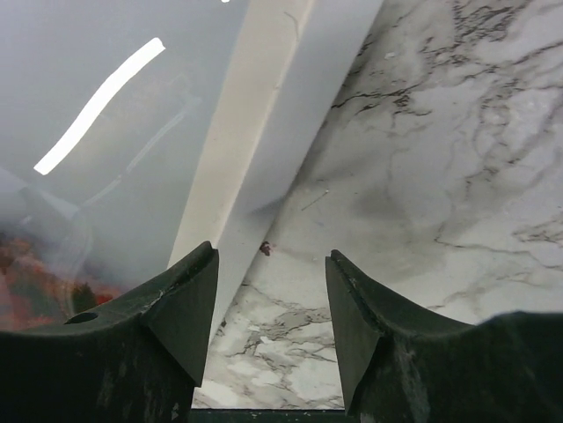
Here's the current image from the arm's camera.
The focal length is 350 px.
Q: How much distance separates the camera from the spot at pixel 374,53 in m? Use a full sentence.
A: The spot at pixel 374,53 sits 0.133 metres from the camera.
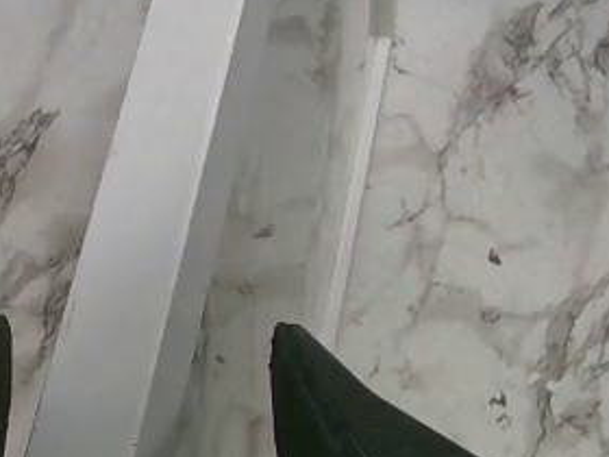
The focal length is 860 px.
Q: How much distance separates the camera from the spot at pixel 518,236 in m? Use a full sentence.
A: The spot at pixel 518,236 sits 0.511 metres from the camera.
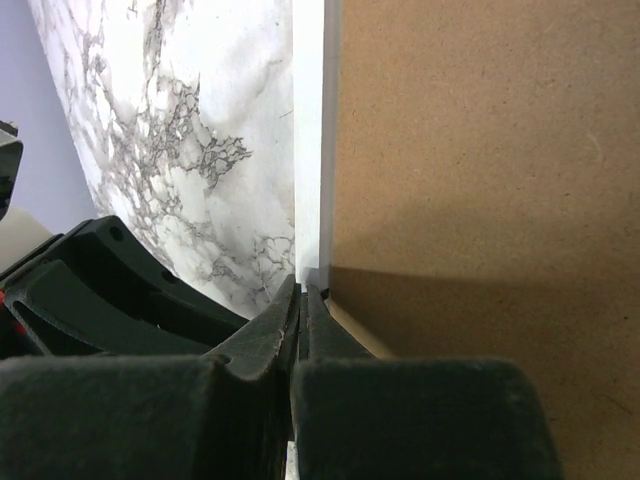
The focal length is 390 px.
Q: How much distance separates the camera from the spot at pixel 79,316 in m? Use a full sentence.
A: The spot at pixel 79,316 sits 0.145 metres from the camera.
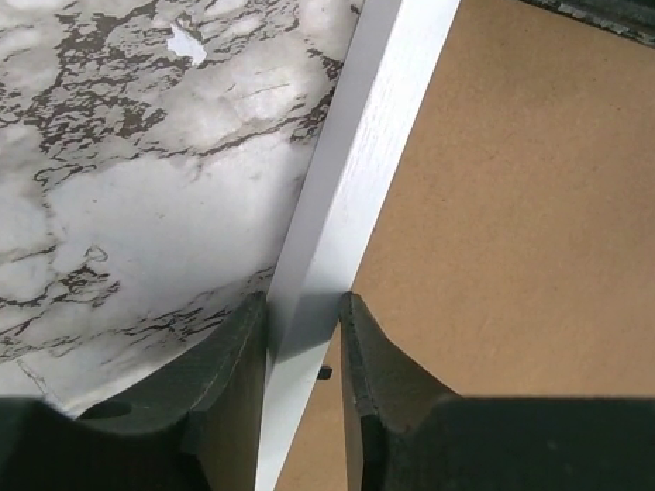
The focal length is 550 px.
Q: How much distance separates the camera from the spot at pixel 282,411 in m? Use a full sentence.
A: The spot at pixel 282,411 sits 0.156 metres from the camera.
